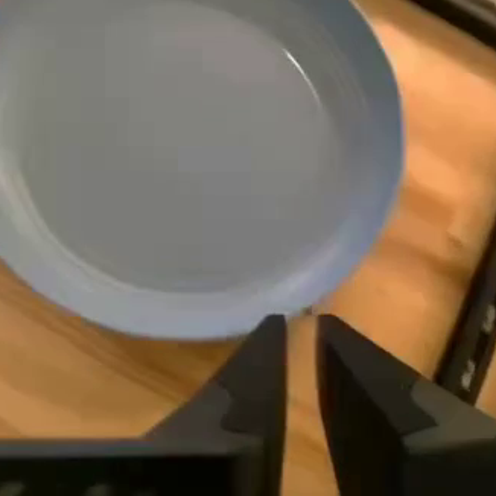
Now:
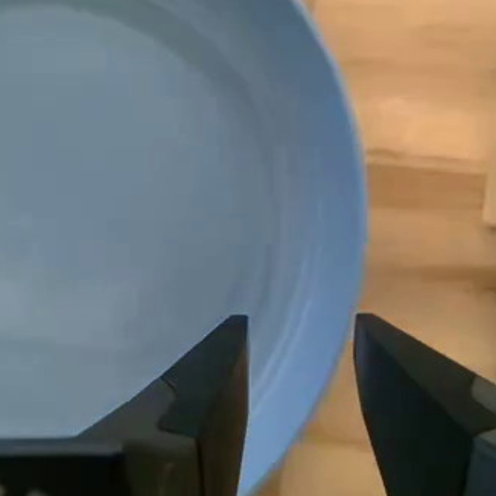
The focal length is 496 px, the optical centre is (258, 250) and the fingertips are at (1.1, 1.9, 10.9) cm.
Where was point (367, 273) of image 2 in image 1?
[378, 239]
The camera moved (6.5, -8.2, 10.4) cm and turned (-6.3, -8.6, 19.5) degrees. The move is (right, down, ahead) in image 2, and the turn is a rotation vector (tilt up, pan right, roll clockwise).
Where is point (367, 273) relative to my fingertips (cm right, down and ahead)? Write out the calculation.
In image 1: (378, 239)
Lens distortion: small
Corrected for the turn = (378, 239) rotated by (6.3, 8.6, -19.5) degrees = (440, 128)
Parallax in y = 128 - 273 = -145 px
Pixels from centre = 128 - 250 = -122 px
Depth = (focal length * move down - pixels from centre * move ahead) / parallax = (496 * (-8.2) - (-122) * 10.4) / (-145) = (-4067.2 - (-1268.8)) / (-145) = -2798.4 / (-145) = 19.3 cm
Right of the camera = (x - centre x) * depth / focal length = (367 - 258) * 19.3 / 496 = 4.2 cm
Down from the camera = (y - centre y) * depth / focal length = (273 - 250) * 19.3 / 496 = 0.9 cm
Offset = (right, down, depth) - fingertips = (4.2, 0.9, 19.3) - (1.1, 1.9, 10.9) = (3.1, -1.0, 8.4) cm
Would closing now pinch that exact spot? no
